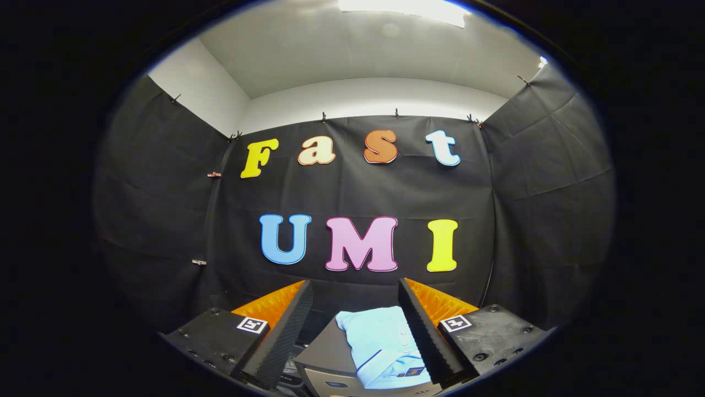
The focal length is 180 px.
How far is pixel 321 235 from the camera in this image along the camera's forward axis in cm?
89.3

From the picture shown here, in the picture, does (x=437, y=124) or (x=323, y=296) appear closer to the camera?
(x=323, y=296)

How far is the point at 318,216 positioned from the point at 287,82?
1.85 m

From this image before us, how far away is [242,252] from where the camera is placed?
90.1cm

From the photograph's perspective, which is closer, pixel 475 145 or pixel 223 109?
pixel 475 145

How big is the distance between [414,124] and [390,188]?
0.55 metres

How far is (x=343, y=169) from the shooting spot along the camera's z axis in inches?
39.52

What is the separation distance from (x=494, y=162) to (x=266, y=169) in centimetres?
145.8

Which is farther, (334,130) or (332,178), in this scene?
(334,130)

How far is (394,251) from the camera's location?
83.0 cm

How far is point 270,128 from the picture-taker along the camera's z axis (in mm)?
1212

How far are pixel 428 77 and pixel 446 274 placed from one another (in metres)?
2.09

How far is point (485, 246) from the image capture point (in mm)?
775

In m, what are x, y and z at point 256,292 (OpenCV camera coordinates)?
(-0.581, 0.575, 0.813)

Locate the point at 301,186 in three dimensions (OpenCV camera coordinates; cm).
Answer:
(-32.2, -12.7, 99.6)

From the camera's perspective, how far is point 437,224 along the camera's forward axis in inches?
33.34

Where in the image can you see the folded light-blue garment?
(380, 344)

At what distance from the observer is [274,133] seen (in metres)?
1.18
